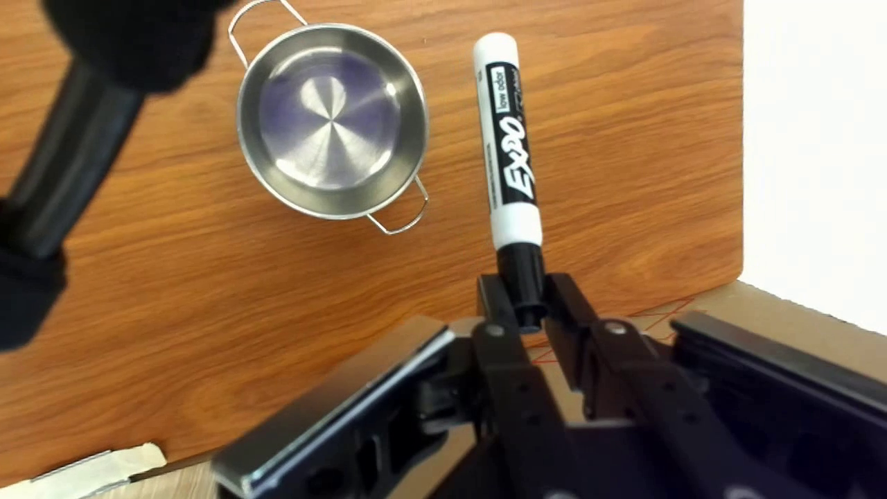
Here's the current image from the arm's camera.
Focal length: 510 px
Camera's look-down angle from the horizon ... 69 deg
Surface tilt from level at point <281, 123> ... 39 deg
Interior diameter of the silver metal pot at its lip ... 9.2 centimetres
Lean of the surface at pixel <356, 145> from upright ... 87 deg
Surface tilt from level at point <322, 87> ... 27 deg
